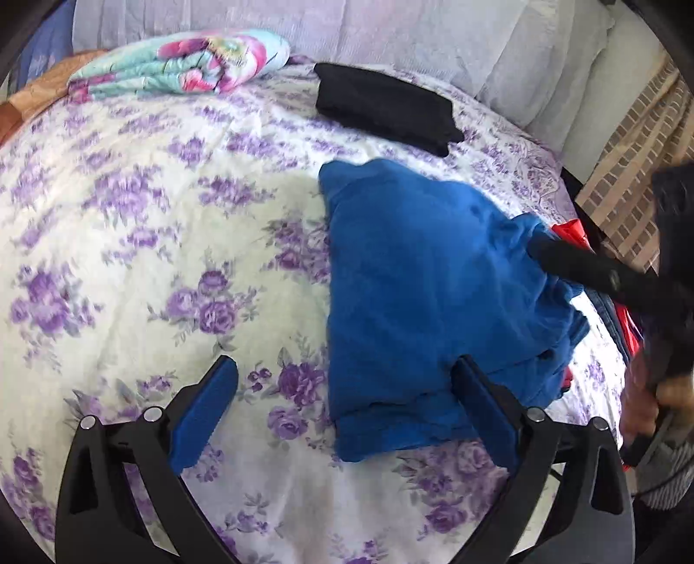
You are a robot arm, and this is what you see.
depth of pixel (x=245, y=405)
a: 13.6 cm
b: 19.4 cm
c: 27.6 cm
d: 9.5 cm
d
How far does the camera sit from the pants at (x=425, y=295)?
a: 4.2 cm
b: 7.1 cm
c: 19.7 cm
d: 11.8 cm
d
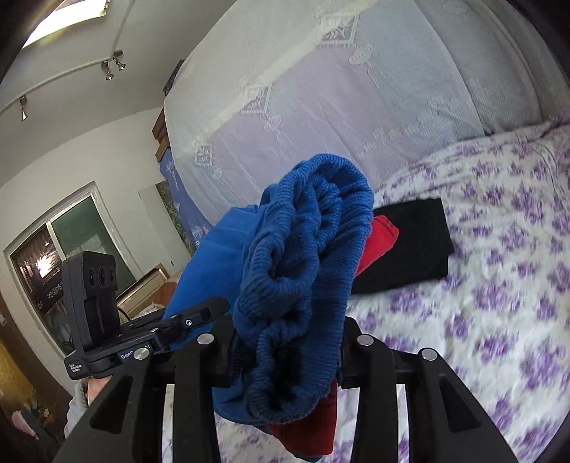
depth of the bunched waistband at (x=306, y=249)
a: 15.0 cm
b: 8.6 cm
b
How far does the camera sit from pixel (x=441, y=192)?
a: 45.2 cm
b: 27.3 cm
a
